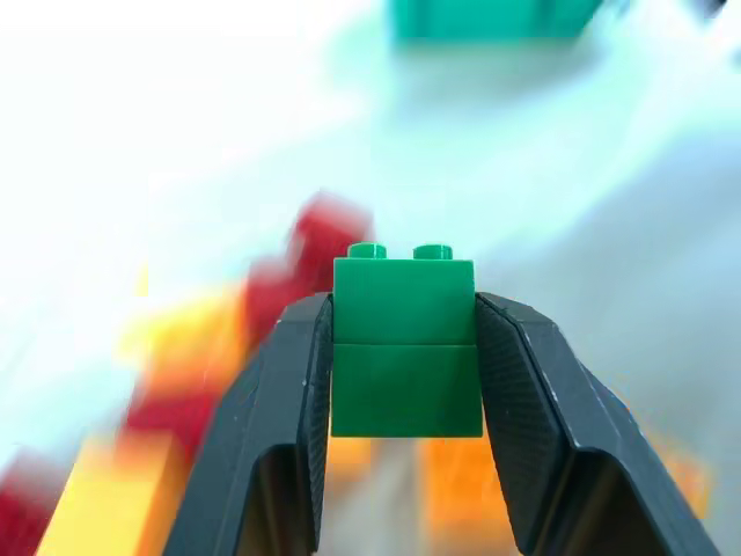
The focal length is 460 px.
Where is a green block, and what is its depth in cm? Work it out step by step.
Location: (391, 390)
Endpoints: (406, 436), (407, 345)
Size in pixels = sqrt((407 - 406)^2 + (436 - 345)^2) = 91 px
True size: about 1.8 cm
Distance = focal length * true size / size in pixels = 460 * 1.8 / 91 = 9.1 cm
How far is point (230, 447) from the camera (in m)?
0.058
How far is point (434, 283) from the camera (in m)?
0.095
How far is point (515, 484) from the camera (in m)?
0.070
